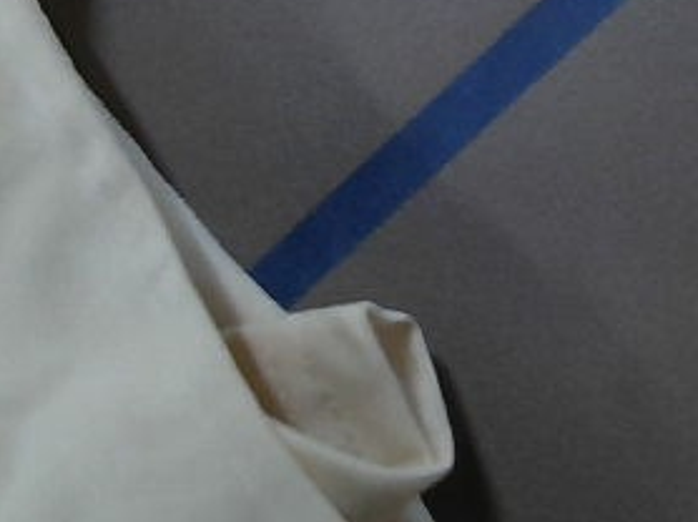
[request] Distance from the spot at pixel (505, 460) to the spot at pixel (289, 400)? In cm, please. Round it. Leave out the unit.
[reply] 3
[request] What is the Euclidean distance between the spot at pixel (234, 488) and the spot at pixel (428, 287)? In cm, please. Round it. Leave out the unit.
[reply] 4
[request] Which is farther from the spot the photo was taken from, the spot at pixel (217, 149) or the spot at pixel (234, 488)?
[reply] spot at pixel (217, 149)
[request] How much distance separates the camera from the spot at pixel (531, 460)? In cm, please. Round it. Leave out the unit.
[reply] 18
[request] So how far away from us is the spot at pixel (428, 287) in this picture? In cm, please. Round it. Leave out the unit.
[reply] 19
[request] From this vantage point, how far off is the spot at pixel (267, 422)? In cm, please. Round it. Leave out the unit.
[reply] 17
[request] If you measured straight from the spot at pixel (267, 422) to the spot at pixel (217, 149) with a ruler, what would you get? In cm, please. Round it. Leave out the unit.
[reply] 6
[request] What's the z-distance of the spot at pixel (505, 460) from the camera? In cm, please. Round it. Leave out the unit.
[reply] 18
